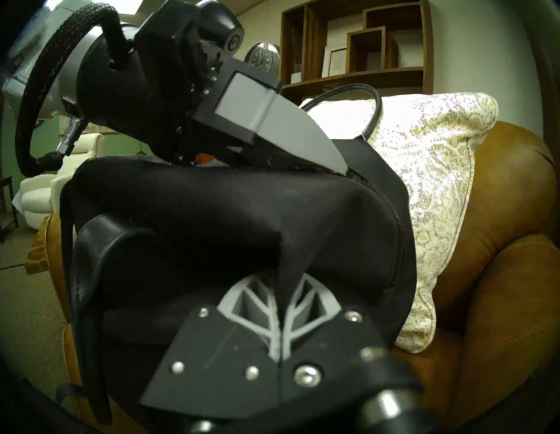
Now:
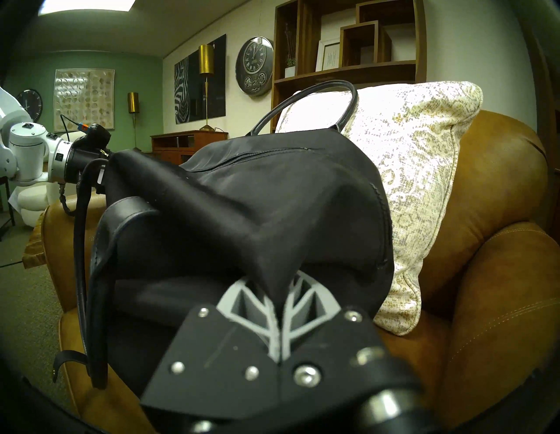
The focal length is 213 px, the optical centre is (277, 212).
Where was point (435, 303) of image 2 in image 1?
[447, 315]
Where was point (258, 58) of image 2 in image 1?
[264, 63]
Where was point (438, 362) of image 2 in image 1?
[450, 379]
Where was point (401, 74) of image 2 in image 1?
[408, 81]
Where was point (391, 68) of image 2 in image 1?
[398, 74]
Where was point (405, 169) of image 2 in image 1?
[424, 184]
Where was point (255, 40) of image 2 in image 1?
[261, 46]
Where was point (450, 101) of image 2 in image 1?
[467, 113]
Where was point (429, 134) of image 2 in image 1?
[447, 147]
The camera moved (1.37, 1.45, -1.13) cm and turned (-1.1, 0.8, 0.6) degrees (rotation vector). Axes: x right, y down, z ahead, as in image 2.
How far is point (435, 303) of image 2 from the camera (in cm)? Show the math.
Same point in image 1: (447, 315)
Lens distortion: too large to triangulate
Estimated depth ≈ 38.7 cm
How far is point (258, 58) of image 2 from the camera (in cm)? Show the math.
Same point in image 1: (264, 63)
Lens distortion: too large to triangulate
Estimated depth ≈ 201.4 cm
